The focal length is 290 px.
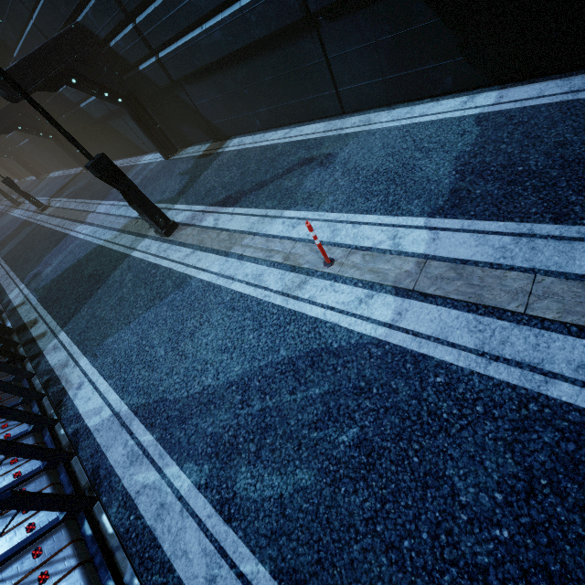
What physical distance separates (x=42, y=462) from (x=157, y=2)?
11275mm

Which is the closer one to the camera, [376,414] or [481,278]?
[376,414]

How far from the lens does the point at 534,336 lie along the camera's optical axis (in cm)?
315

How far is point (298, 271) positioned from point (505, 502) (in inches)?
157

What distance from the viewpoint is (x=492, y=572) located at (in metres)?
2.35

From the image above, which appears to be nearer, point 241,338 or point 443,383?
point 443,383

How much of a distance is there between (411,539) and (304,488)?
113 centimetres

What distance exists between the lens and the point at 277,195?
724 centimetres

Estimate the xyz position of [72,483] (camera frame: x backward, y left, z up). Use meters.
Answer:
(-4.64, 3.48, -3.04)

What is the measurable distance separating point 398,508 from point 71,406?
254 inches

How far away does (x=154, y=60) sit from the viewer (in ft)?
32.2

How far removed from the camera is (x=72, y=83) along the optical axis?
10484 millimetres

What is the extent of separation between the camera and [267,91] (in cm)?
876

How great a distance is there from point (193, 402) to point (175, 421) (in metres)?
0.39

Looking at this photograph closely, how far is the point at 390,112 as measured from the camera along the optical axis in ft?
23.2

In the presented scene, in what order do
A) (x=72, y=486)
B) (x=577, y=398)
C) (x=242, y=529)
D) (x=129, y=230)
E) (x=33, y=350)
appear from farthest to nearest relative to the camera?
(x=129, y=230)
(x=33, y=350)
(x=72, y=486)
(x=242, y=529)
(x=577, y=398)

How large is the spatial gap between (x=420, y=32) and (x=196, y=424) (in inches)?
327

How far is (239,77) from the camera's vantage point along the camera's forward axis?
8.84 meters

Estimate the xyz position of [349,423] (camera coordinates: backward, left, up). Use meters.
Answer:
(-3.46, -0.68, -1.55)

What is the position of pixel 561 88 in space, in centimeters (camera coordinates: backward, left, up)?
(-504, -464, 352)

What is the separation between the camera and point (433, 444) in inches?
118

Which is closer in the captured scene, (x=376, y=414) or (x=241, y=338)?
(x=376, y=414)

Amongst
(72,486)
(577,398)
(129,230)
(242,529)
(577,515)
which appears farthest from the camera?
(129,230)
